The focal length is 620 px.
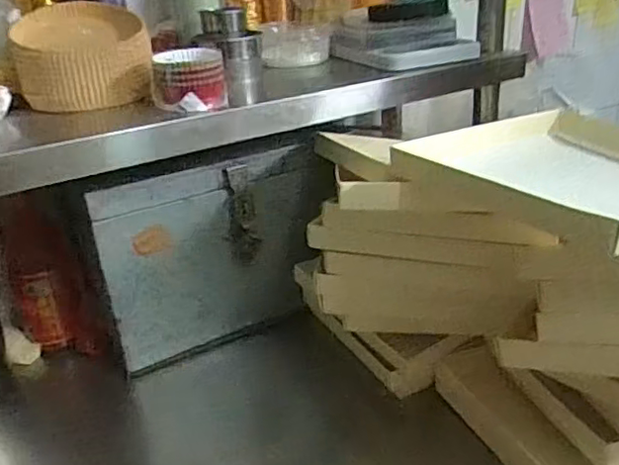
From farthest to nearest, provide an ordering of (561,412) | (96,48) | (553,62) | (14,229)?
(553,62)
(14,229)
(96,48)
(561,412)

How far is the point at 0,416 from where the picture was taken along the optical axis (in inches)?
29.83

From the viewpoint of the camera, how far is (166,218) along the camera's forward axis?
716 mm

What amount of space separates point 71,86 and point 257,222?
264 mm

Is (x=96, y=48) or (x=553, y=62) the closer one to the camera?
(x=96, y=48)

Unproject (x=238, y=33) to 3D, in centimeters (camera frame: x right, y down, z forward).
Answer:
(-8.9, -25.1, 77.8)

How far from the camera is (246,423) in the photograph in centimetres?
87.5

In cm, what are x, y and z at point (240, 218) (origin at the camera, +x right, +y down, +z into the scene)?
(-8.5, -1.8, 76.0)

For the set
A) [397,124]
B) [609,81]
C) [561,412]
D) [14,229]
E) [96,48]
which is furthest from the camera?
[609,81]

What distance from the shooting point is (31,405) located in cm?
81.4

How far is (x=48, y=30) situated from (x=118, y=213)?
23.2 cm

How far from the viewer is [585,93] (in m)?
1.377

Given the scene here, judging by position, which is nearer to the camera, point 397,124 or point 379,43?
point 379,43

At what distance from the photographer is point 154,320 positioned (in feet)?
2.483

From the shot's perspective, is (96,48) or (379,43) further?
(379,43)

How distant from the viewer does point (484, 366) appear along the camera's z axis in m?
0.624

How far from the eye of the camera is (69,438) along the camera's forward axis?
0.826 meters

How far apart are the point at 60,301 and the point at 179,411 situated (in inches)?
8.57

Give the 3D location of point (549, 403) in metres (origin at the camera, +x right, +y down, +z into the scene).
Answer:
(0.221, 0.157, 0.570)

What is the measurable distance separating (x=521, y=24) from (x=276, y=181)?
2.421 ft

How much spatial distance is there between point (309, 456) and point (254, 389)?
0.122 metres

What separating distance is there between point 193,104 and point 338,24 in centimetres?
32.3

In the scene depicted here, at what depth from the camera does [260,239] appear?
79.6 centimetres
